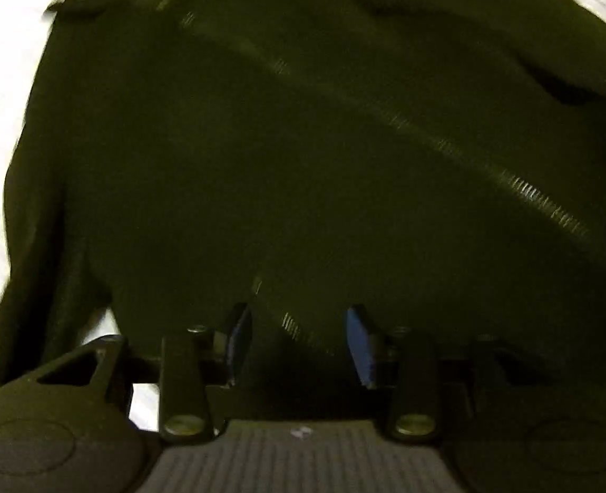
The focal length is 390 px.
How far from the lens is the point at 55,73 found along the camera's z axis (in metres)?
0.289

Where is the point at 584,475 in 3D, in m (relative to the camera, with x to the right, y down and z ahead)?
(0.043, 0.037, 0.042)

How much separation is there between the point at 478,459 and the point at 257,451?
0.036 metres

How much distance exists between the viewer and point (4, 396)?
0.059m

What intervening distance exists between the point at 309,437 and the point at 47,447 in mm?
46

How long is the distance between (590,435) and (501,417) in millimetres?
18

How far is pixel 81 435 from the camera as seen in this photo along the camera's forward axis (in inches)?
2.17

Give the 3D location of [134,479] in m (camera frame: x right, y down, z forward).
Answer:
(-0.026, 0.036, 0.049)

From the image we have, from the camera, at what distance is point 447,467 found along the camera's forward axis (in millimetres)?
54

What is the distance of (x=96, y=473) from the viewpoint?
4.8cm

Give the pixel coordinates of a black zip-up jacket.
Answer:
[309,134]

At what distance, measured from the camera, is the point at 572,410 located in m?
0.057

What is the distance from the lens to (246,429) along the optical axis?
0.065 metres

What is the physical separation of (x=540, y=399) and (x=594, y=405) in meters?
0.012

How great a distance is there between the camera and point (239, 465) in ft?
0.184
